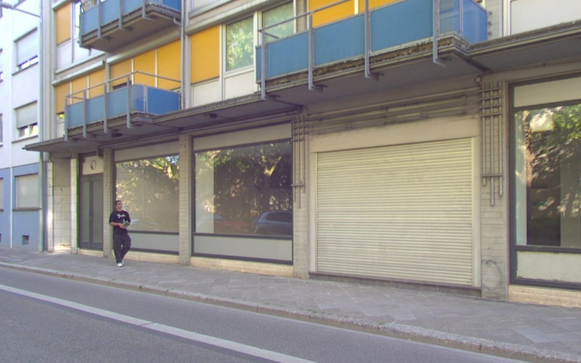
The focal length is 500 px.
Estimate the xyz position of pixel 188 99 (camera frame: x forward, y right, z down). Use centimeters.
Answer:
(1329, -269, -212)

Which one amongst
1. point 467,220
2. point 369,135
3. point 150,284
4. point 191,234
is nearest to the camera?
point 467,220

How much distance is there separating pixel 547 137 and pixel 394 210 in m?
5.53

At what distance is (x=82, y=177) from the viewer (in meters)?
17.1

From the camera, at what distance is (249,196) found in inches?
798

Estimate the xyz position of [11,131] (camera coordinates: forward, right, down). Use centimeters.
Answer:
(2101, -1171, -206)

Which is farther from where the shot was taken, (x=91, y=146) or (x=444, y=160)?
(x=91, y=146)

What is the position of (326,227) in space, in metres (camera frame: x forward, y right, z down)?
(10.17, 0.73, 0.91)

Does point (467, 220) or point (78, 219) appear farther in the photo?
point (78, 219)

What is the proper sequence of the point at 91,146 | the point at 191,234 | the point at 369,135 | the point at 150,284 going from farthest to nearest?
1. the point at 91,146
2. the point at 191,234
3. the point at 150,284
4. the point at 369,135

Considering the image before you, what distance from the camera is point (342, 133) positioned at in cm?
1000

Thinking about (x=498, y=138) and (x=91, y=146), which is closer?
(x=498, y=138)

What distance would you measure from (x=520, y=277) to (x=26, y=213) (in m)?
18.5

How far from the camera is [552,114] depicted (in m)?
7.86

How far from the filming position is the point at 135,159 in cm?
1491

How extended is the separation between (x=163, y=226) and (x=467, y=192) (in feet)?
37.6

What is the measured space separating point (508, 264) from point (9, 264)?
573 inches

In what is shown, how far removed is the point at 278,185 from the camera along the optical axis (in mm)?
21612

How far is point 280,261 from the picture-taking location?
10.9 metres

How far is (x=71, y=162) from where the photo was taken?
56.7ft

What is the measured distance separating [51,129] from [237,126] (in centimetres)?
1013

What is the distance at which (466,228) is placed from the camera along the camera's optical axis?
8.29 m

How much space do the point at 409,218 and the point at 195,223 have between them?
20.3ft
